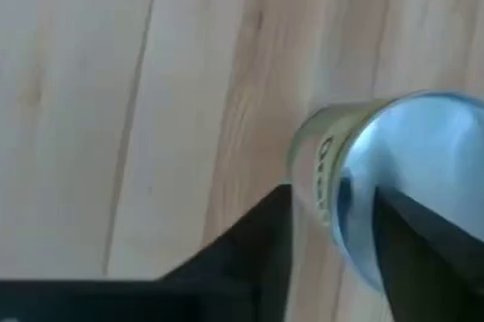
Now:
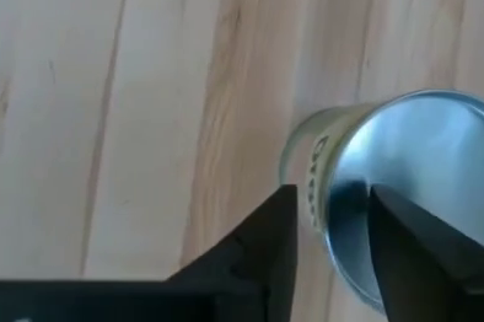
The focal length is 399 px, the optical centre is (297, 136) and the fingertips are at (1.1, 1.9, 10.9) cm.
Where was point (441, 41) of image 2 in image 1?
[454, 42]
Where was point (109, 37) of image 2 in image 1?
[138, 34]
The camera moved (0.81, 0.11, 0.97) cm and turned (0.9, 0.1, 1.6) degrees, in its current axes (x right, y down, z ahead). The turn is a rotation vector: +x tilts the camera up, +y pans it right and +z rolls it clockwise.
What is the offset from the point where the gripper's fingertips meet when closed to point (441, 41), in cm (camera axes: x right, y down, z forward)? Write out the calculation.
In image 1: (454, 42)
Lens distortion: small
Corrected for the turn = (454, 42) rotated by (-0.9, -0.1, -1.6) degrees = (450, 44)
Parallax in x = 450 - 441 = 9 px, too small to triangulate
Depth by eye ≈ 21.4 cm
Right of the camera = (x - centre x) * depth / focal length = (441 - 297) * 21.4 / 399 = 7.7 cm
Down from the camera = (y - centre y) * depth / focal length = (41 - 136) * 21.4 / 399 = -5.1 cm
Offset = (right, down, depth) - fingertips = (7.7, -5.1, 21.4) - (1.1, 1.9, 10.9) = (6.6, -7.0, 10.5) cm
Would closing now pinch that exact spot? no
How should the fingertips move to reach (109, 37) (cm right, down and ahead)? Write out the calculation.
In image 1: (138, 34)
Lens distortion: small
Corrected for the turn = (138, 34) rotated by (-0.9, -0.1, -1.6) degrees = (135, 45)
Parallax in x = 135 - 109 = 26 px
Pixels from centre = 135 - 297 = -162 px
Depth = (focal length * move right - pixels from centre * move ahead) / parallax = (399 * 0.81 - (-162) * 0.97) / 26 = (323.19 - (-157.14)) / 26 = 480.33 / 26 = 18.5 cm
Right of the camera = (x - centre x) * depth / focal length = (109 - 297) * 18.5 / 399 = -8.7 cm
Down from the camera = (y - centre y) * depth / focal length = (37 - 136) * 18.5 / 399 = -4.6 cm
Offset = (right, down, depth) - fingertips = (-8.7, -4.6, 18.5) - (1.1, 1.9, 10.9) = (-9.8, -6.5, 7.6) cm
Would closing now pinch that exact spot? no
